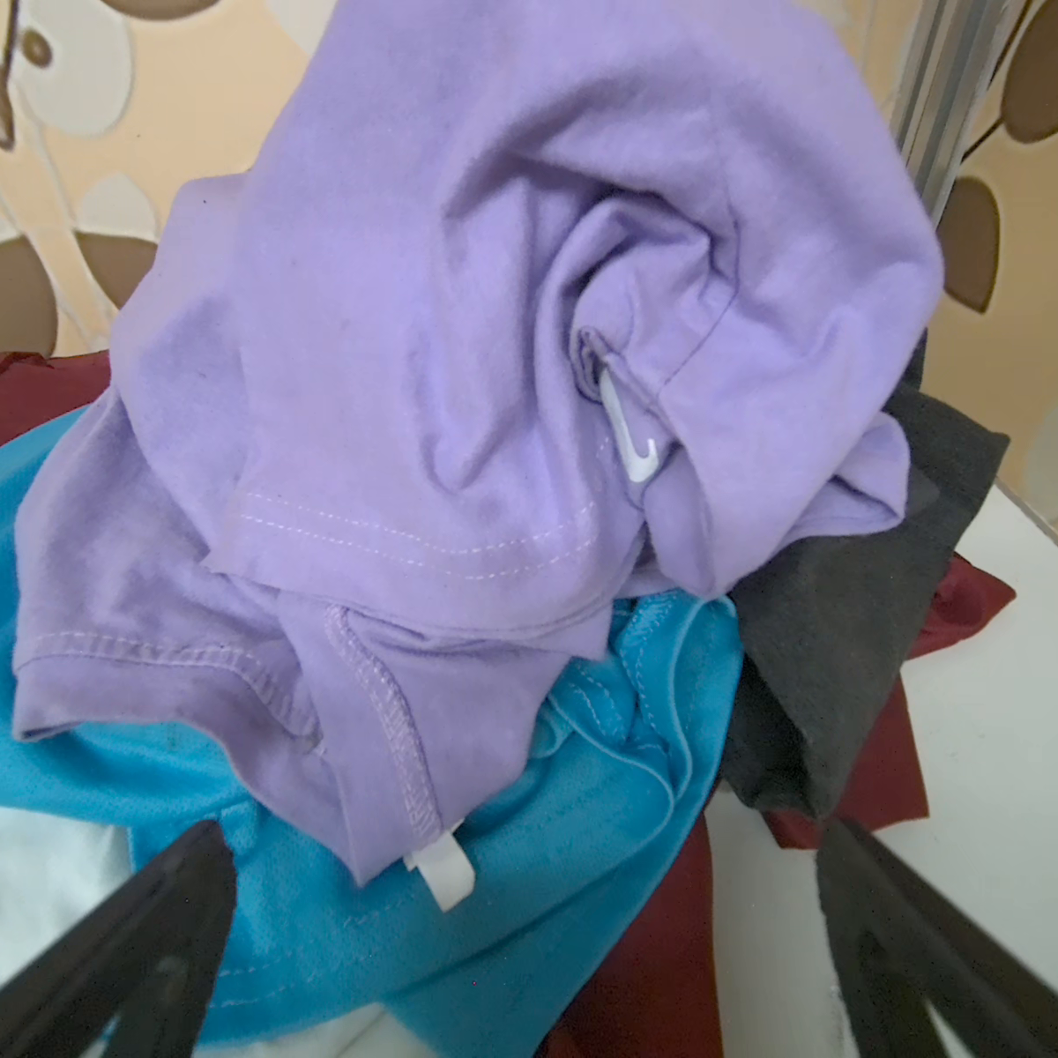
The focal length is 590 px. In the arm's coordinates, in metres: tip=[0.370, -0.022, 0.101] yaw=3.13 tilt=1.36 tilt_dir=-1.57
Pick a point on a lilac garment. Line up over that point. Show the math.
Lilac garment: at (485, 302)
Where the gripper would land: (520, 990)
Error right in the picture ≈ -0.004 m
Error up in the picture ≈ 0.084 m
Picture right, in the arm's axes = (cos(yaw), sin(yaw)) = (cos(3.13), sin(3.13)) = (-1.000, 0.012)
Picture up, in the arm's axes = (-sin(yaw), cos(yaw)) = (-0.012, -1.000)
Move = error right * picture right + error up * picture up = -0.004 * (-1.000, 0.012) + 0.084 * (-0.012, -1.000) = (0.003, -0.084) m
Goal = tip + move = (0.370, -0.022) + (0.003, -0.084) = (0.373, -0.106) m
Distance to move = sqrt(0.003^2 + (-0.084)^2) = 0.084 m
Lined up before the move (within 0.02 m)? 0.084 >= 0.02, so no
